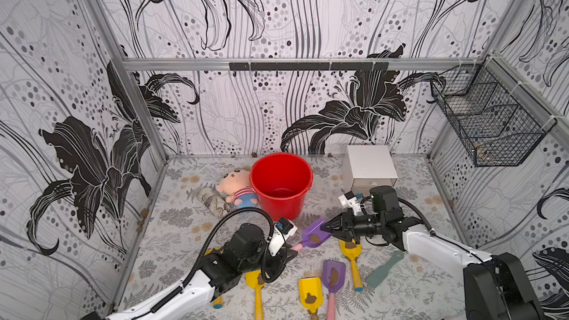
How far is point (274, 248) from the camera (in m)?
0.69
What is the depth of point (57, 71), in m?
0.69
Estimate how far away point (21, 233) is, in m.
0.60
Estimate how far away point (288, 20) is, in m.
0.85
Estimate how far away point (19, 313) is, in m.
0.61
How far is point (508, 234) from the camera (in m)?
0.86
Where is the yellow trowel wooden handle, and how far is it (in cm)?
(310, 289), 85.9 cm
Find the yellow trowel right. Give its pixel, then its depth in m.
(352, 254), 0.941 m
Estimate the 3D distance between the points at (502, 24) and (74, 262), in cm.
138.9
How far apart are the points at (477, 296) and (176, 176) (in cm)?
105.3
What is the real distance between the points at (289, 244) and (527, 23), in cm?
91.2
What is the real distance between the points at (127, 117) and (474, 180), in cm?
125.5
